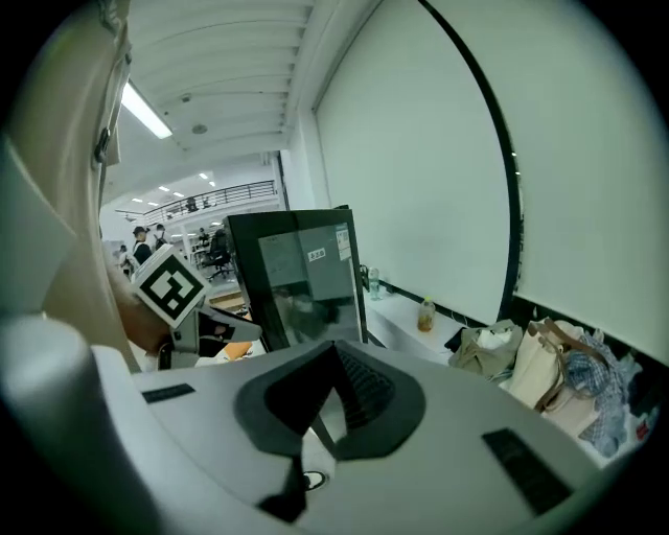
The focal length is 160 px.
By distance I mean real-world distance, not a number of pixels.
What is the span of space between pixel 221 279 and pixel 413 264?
378.7cm

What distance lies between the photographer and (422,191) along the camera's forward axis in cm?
72.7

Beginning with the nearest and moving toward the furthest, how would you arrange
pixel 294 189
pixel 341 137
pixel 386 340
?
pixel 386 340
pixel 341 137
pixel 294 189

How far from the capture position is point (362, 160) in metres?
1.115

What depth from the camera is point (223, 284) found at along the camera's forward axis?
2.789 m

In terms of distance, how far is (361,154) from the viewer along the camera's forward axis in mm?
1100

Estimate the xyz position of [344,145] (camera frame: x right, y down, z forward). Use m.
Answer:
(0.102, -1.081, 1.271)

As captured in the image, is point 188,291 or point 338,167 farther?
point 338,167

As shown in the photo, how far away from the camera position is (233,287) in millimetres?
2564

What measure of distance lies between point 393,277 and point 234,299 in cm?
248.1

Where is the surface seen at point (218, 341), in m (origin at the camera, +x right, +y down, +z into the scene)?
(-0.160, 0.111, 0.179)

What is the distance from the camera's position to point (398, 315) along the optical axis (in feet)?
3.117

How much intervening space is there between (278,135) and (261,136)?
310mm

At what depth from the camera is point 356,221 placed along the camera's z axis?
1440 mm

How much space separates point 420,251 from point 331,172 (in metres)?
1.350

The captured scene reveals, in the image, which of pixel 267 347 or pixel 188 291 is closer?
pixel 188 291

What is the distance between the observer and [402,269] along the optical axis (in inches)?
40.38

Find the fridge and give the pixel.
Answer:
[304, 277]
